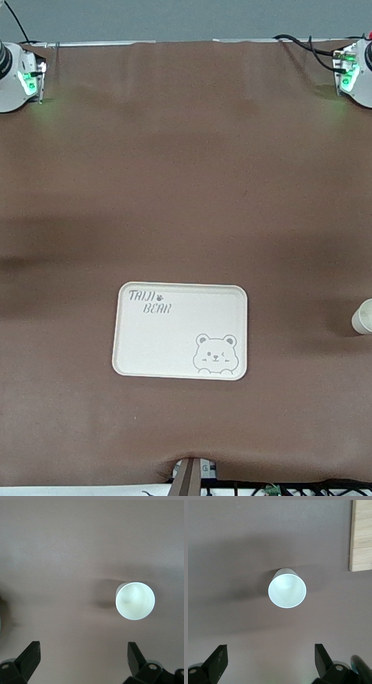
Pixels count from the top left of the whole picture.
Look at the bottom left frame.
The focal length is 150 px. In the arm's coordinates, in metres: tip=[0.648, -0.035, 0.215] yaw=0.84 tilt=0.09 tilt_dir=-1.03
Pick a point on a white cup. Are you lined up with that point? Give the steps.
White cup: at (135, 601)
Where the gripper would land: (91, 603)
Error right in the image ≈ 0.110 m
Error up in the image ≈ 0.006 m
Image right, in the arm's axes = (cos(yaw), sin(yaw)) = (cos(0.84), sin(0.84)) = (0.667, 0.745)
Image up, in the arm's axes = (-sin(yaw), cos(yaw)) = (-0.745, 0.667)
Move = error right × image right + error up × image up = 0.110 × (0.667, 0.745) + 0.006 × (-0.745, 0.667) = (0.069, 0.086) m
New position = tip + move = (0.648, -0.035) + (0.069, 0.086) = (0.717, 0.051) m
Distance to move = √(0.069² + 0.086²) = 0.110 m
Lined up (within 0.02 m)? 0.110 ≥ 0.02, so no
